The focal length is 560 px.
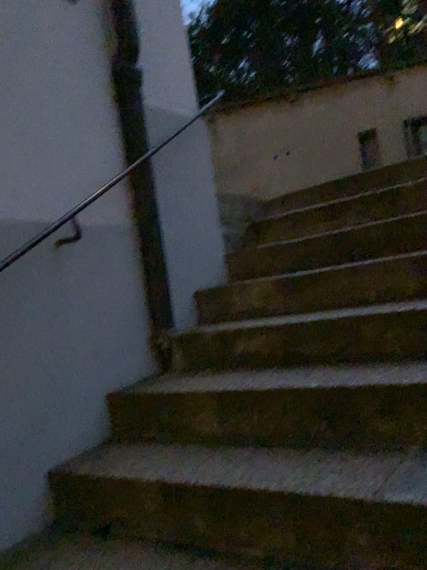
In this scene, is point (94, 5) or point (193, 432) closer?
point (193, 432)

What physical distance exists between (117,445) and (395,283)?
1.21 m

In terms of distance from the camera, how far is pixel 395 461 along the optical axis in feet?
4.70

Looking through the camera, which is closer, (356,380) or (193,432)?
(356,380)

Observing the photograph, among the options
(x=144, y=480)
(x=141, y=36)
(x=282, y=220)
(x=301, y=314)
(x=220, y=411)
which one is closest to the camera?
(x=144, y=480)

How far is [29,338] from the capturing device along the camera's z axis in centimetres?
192

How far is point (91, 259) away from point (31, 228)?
299mm

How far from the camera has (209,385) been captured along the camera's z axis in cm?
203

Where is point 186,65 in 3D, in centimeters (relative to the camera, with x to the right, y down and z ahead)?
(-15, -119, 305)

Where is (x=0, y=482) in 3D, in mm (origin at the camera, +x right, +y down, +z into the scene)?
(-671, 620, 1746)

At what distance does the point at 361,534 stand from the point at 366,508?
65 mm

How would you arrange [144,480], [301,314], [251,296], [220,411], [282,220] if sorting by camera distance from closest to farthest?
1. [144,480]
2. [220,411]
3. [301,314]
4. [251,296]
5. [282,220]

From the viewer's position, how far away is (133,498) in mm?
1632

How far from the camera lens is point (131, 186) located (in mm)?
2411

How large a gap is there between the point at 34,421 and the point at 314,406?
943mm

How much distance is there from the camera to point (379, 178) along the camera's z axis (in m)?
2.96

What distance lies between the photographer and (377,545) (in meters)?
1.21

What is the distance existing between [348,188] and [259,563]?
2.17m

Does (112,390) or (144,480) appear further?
(112,390)

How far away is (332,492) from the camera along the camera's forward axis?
131 centimetres

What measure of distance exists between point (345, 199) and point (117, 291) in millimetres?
1363

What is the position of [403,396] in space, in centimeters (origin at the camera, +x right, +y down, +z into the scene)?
(51, 30, 150)

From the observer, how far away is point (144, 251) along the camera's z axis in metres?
2.49
